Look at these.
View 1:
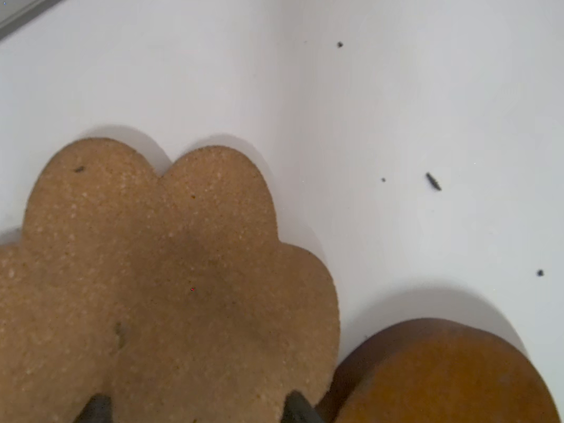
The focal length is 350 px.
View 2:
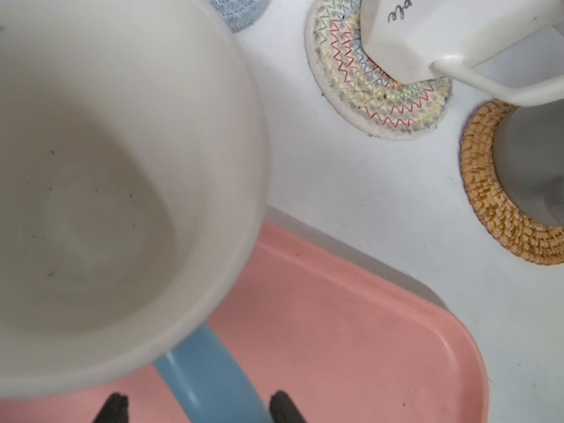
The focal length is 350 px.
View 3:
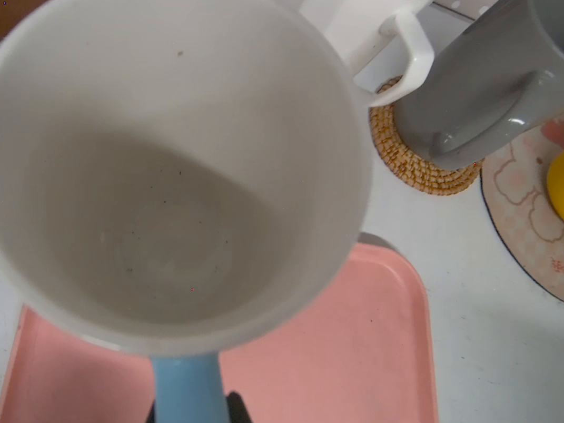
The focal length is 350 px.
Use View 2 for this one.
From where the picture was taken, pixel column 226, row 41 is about 3 inches away.
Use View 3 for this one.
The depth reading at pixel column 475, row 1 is 17 inches.
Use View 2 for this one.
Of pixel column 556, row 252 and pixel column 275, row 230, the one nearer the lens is pixel column 275, row 230.
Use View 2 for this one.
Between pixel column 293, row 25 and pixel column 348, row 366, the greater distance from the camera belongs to pixel column 293, row 25.
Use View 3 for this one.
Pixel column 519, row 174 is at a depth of 15 inches.
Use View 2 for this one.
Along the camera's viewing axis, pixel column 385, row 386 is 8 inches out.
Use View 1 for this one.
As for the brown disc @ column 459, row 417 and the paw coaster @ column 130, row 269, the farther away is the brown disc.
